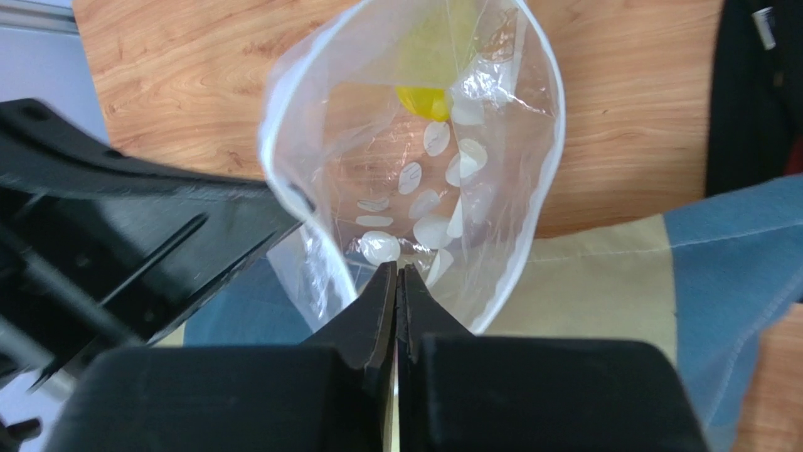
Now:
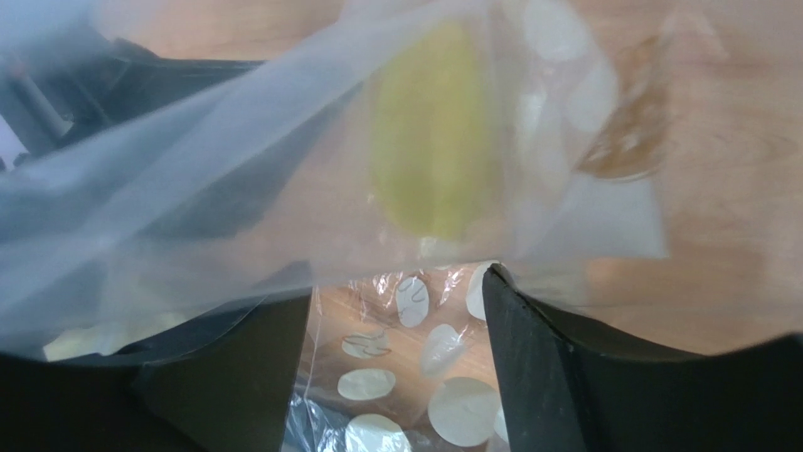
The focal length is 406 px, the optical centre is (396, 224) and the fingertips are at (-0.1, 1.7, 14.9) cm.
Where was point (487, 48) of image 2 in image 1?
out of view
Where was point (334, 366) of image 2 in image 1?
[352, 212]
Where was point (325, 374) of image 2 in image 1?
[346, 215]
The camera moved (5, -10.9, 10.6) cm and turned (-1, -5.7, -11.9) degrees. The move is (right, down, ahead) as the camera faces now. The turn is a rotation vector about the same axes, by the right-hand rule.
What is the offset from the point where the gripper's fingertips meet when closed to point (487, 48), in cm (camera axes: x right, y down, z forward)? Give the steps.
In image 1: out of view, so can't triangulate
Depth by eye ~ 18.0 cm
Right of the camera = (x - centre x) * depth / focal length = (487 - 396) * 18.0 / 406 = 4.0 cm
Down from the camera = (y - centre y) * depth / focal length = (48 - 224) * 18.0 / 406 = -7.8 cm
Offset = (right, down, depth) - fingertips = (4.0, -7.8, 18.0) - (-0.1, 1.7, 14.9) = (4.1, -9.5, 3.1) cm
Between the fingers? no
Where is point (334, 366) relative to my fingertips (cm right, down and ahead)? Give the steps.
In image 1: (352, 212)
Lens distortion: small
Without the rotation = (352, 212) rotated by (1, 5.7, 11.9) degrees = (396, 200)
Disparity in y = 200 - 366 = -166 px
Pixels from centre = 200 - 224 = -24 px
Depth = (focal length * move down - pixels from centre * move ahead) / disparity = (406 * (-10.9) - (-24) * 10.6) / (-166) = (-4425.4 - (-254.4)) / (-166) = -4171 / (-166) = 25.1 cm
Right of the camera = (x - centre x) * depth / focal length = (334 - 396) * 25.1 / 406 = -3.8 cm
Down from the camera = (y - centre y) * depth / focal length = (366 - 224) * 25.1 / 406 = 8.8 cm
Offset = (right, down, depth) - fingertips = (-3.8, 8.8, 25.1) - (-0.1, 1.7, 14.9) = (-3.7, 7.1, 10.2) cm
Between the fingers? no
